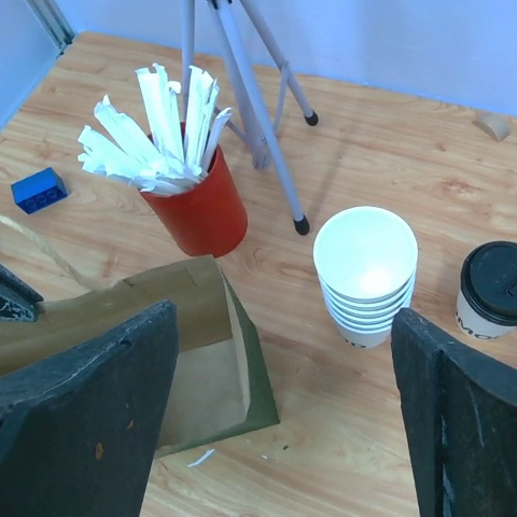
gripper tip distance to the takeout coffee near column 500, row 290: 36.3 centimetres
